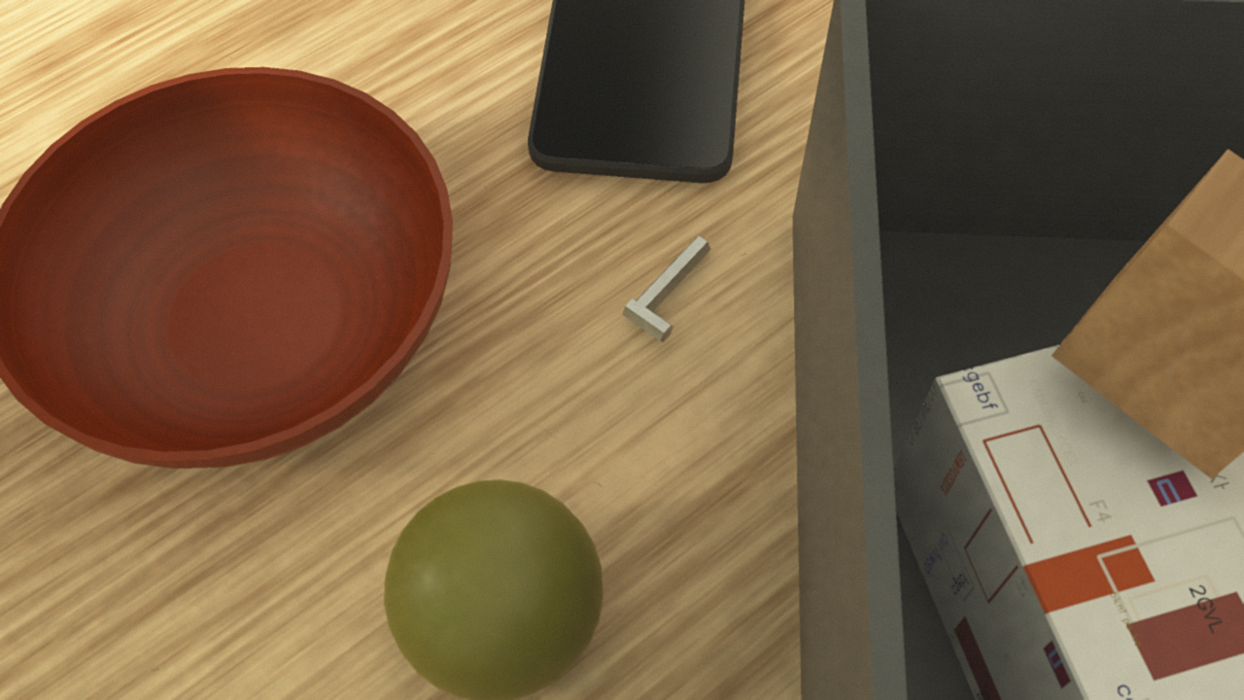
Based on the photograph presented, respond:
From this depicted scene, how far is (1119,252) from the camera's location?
17.42 inches

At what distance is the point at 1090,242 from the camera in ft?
1.459

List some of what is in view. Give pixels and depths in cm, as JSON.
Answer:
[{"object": "bowl", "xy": [221, 267], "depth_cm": 44.2}, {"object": "hex key", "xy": [663, 289], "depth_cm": 43.3}]

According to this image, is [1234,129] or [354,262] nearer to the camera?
[1234,129]

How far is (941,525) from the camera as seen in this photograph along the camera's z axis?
0.356m

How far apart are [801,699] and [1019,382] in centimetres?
11.6

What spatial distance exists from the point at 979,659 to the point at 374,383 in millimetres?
194

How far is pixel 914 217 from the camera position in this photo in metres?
0.440

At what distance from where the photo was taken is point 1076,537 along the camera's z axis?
0.309 m

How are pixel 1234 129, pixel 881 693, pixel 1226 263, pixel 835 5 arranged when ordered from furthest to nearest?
pixel 1234 129
pixel 835 5
pixel 1226 263
pixel 881 693

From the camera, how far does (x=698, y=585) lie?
1.269 feet

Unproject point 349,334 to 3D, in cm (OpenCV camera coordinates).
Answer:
(-9.5, -0.5, 42.7)

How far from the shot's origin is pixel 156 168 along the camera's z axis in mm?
441

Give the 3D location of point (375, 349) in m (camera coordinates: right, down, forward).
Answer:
(-0.084, 0.000, 0.418)

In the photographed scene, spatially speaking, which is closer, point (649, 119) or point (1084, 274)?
point (1084, 274)

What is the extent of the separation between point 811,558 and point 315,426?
15.1 cm

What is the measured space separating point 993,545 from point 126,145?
1.043ft

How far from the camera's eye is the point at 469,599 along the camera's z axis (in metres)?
0.323
